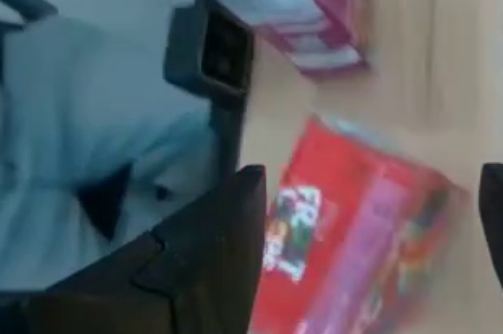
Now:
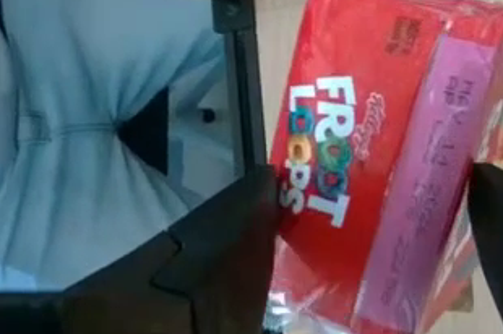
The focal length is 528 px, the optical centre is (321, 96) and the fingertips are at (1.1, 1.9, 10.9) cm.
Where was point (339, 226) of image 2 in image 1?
[296, 283]
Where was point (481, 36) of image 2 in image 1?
[403, 181]
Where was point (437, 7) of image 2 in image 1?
[378, 158]
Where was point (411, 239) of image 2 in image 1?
[342, 299]
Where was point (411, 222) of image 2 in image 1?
[343, 288]
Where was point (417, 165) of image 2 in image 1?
[352, 252]
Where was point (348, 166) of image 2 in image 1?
[308, 244]
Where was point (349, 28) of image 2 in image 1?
[323, 158]
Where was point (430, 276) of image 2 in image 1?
[350, 327]
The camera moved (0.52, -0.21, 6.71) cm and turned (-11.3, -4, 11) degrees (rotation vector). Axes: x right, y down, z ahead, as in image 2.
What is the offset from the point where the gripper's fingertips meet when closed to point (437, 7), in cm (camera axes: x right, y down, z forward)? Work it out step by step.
Match in image 1: (378, 158)
Lens distortion: small
Corrected for the turn = (378, 158) rotated by (11.3, 4, -11) degrees = (416, 38)
Disparity in y = 38 - 7 = 31 px
Pixels from centre = 38 - 96 = -58 px
Depth = (focal length × move down - pixels from centre × move ahead) / disparity = (528 × (-0.21) - (-58) × 6.71) / 31 = (-110.88 - (-389.18)) / 31 = 278.3 / 31 = 9.0 cm
Right of the camera = (x - centre x) × depth / focal length = (437 - 321) × 9.0 / 528 = 2.0 cm
Down from the camera = (y - centre y) × depth / focal length = (7 - 96) × 9.0 / 528 = -1.5 cm
From the fingertips = (right, down, depth) - fingertips = (2.0, -1.5, 9.0) - (1.1, 1.9, 10.9) = (0.9, -3.4, -1.9) cm
If I closed now, would that point be between the fingertips? no
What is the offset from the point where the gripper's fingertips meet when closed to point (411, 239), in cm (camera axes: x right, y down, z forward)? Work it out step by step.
Match in image 1: (342, 299)
Lens distortion: small
Corrected for the turn = (342, 299) rotated by (11.3, 4, -11) degrees = (404, 177)
Disparity in y = 177 - 239 = -62 px
Pixels from centre = 177 - 96 = 81 px
Depth = (focal length × move down - pixels from centre × move ahead) / disparity = (528 × (-0.21) - 81 × 6.71) / (-62) = (-110.88 - 543.51) / (-62) = -654.39 / (-62) = 10.6 cm
Right of the camera = (x - centre x) × depth / focal length = (411 - 321) × 10.6 / 528 = 1.8 cm
Down from the camera = (y - centre y) × depth / focal length = (239 - 96) × 10.6 / 528 = 2.9 cm
From the fingertips = (right, down, depth) - fingertips = (1.8, 2.9, 10.6) - (1.1, 1.9, 10.9) = (0.7, 1.0, -0.3) cm
If I closed now, would that point be between the fingertips? yes
